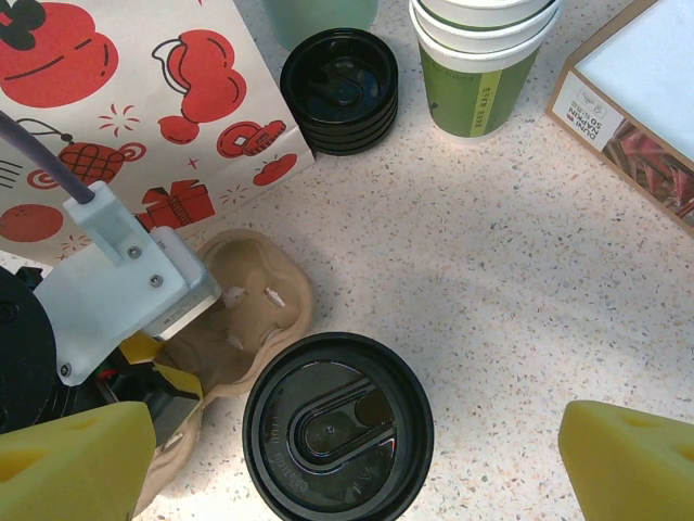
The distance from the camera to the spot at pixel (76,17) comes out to 18.5 cm.
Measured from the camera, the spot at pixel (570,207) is 31.3 cm away.
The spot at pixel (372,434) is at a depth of 17.9 cm.
